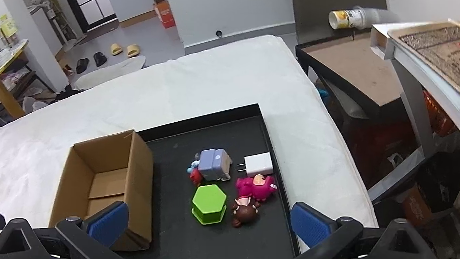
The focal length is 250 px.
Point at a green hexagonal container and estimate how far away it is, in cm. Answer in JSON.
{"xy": [209, 204], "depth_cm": 37.3}
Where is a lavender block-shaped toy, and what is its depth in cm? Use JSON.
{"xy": [212, 164], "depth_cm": 43.0}
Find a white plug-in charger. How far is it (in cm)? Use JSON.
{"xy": [258, 164], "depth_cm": 43.5}
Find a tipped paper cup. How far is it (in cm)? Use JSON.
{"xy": [347, 17], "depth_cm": 67.3}
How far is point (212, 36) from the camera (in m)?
1.728
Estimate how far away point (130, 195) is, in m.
0.366
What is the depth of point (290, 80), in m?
0.595
